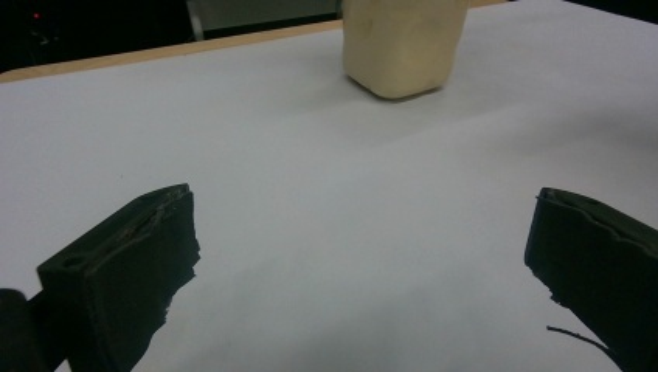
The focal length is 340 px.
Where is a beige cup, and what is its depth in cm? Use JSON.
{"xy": [401, 33], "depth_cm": 24.9}
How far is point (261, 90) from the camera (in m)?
0.311
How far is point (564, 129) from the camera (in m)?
0.265
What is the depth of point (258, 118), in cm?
27.4
